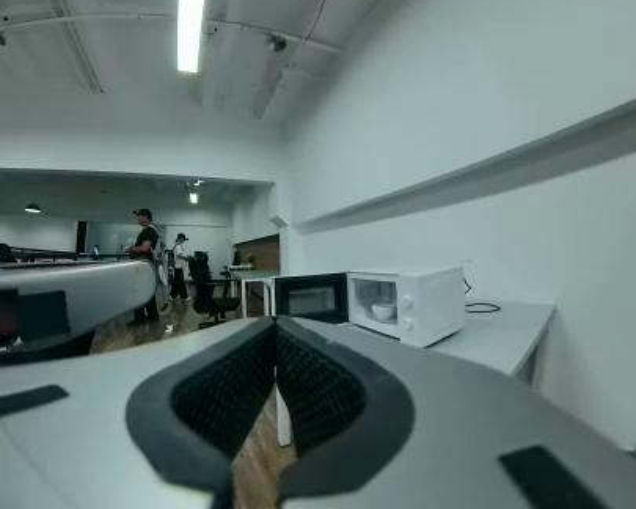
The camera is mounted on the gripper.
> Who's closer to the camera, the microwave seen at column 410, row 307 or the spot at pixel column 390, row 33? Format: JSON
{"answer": "microwave seen at column 410, row 307"}
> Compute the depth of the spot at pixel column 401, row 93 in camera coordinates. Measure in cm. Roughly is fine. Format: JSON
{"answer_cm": 131}
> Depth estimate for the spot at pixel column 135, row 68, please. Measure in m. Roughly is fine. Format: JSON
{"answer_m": 1.67}
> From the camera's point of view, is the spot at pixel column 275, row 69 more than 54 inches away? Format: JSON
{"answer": true}
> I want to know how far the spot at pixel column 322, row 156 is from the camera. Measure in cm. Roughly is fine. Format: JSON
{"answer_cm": 224}
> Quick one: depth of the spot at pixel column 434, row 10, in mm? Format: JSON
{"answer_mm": 910}
